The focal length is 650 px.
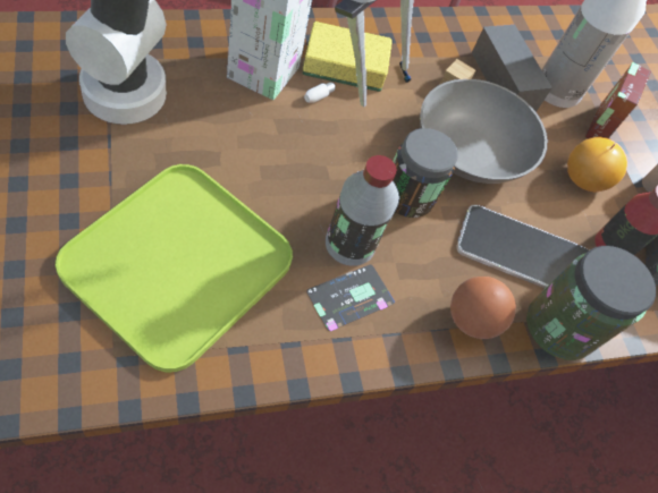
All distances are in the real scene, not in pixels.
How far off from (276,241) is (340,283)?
8.7 centimetres

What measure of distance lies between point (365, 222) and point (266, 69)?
0.894ft

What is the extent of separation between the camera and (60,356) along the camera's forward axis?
0.625 metres

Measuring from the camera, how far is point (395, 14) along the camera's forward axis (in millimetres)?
976

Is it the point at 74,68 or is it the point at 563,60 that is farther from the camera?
the point at 563,60

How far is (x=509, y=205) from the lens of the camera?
82.4cm

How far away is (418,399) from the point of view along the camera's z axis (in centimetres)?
159.4

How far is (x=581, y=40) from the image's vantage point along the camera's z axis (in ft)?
2.773

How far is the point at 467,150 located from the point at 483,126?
51mm

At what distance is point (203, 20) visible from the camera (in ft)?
2.952

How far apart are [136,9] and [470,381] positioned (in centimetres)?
52.8

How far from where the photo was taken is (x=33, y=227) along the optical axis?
69.1 cm

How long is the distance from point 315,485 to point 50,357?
0.958m

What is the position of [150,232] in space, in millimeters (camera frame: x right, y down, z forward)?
(-199, -15, 710)

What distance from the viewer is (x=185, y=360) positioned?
0.643 metres

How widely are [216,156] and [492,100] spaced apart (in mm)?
378

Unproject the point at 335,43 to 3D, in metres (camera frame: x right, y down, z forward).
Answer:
(0.008, -0.273, 0.869)

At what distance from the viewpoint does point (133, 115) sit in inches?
30.31

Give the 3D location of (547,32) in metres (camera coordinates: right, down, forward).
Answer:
(0.334, -0.329, 1.014)
